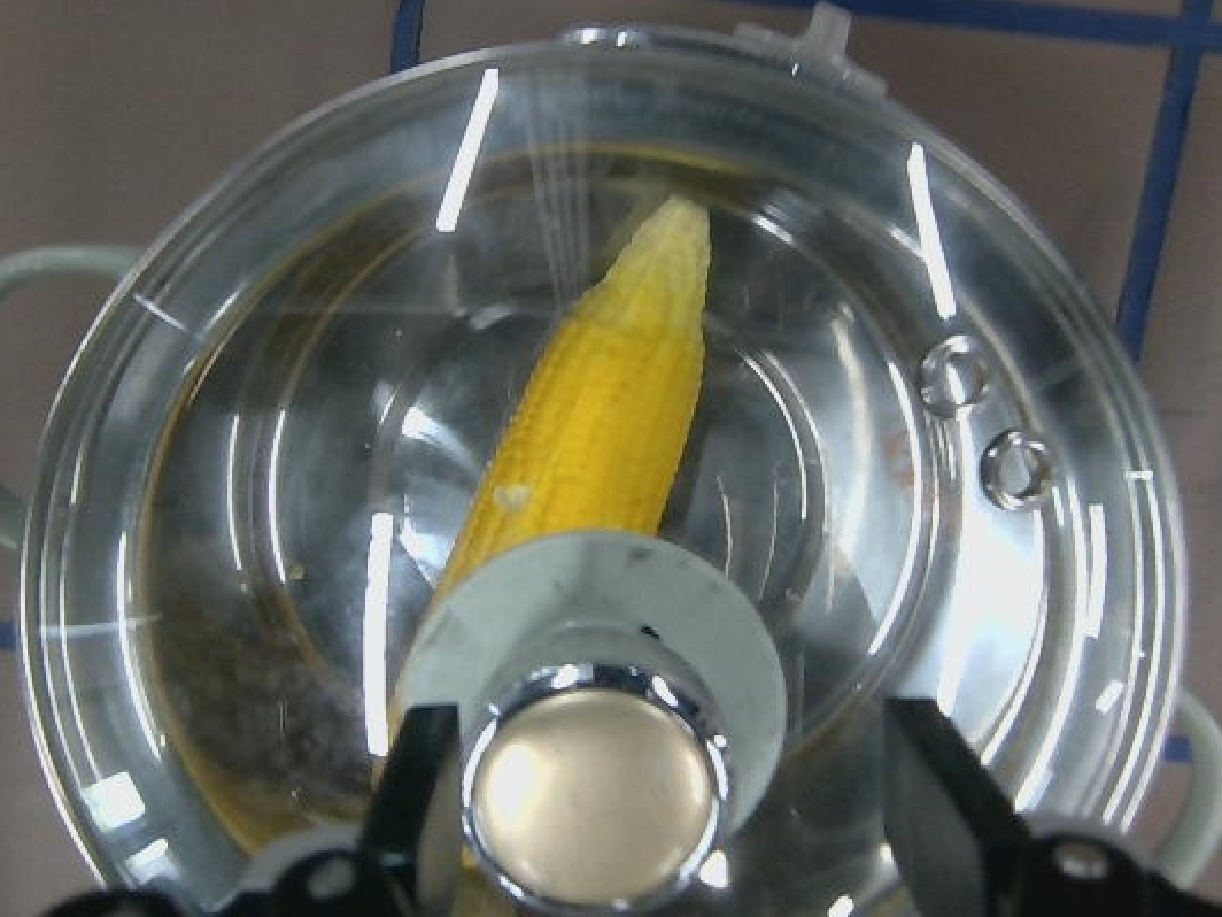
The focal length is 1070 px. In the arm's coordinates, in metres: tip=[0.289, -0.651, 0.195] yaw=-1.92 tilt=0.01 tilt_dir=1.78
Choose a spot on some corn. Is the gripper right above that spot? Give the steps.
Corn: pixel (589, 456)
Spot straight below the gripper: (668, 742)
Error right in the picture: about -0.013 m
Error up in the picture: about 0.023 m
Picture right, in the arm's axes = (cos(yaw), sin(yaw)) = (cos(-1.92), sin(-1.92)) = (-0.342, -0.940)
Picture up, in the arm's axes = (-sin(yaw), cos(yaw)) = (0.940, -0.342)
Move = error right * picture right + error up * picture up = -0.013 * (-0.342, -0.940) + 0.023 * (0.940, -0.342) = (0.026, 0.004) m
Goal = tip + move = (0.289, -0.651) + (0.026, 0.004) = (0.315, -0.647) m
Distance to move = sqrt(0.026^2 + 0.004^2) = 0.026 m
Lined up (within 0.02 m)? 0.026 >= 0.02, so no
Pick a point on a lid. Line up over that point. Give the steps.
Lid: pixel (924, 474)
Spot straight below the gripper: (668, 742)
Error right in the picture: about 0.078 m
Error up in the picture: about 0.010 m
Picture right, in the arm's axes = (cos(yaw), sin(yaw)) = (cos(-1.92), sin(-1.92)) = (-0.342, -0.940)
Picture up, in the arm's axes = (-sin(yaw), cos(yaw)) = (0.940, -0.342)
Move = error right * picture right + error up * picture up = 0.078 * (-0.342, -0.940) + 0.010 * (0.940, -0.342) = (-0.017, -0.077) m
Goal = tip + move = (0.289, -0.651) + (-0.017, -0.077) = (0.272, -0.728) m
Distance to move = sqrt((-0.017)^2 + (-0.077)^2) = 0.079 m
Already lined up (within 0.02 m)? 0.079 >= 0.02, so no
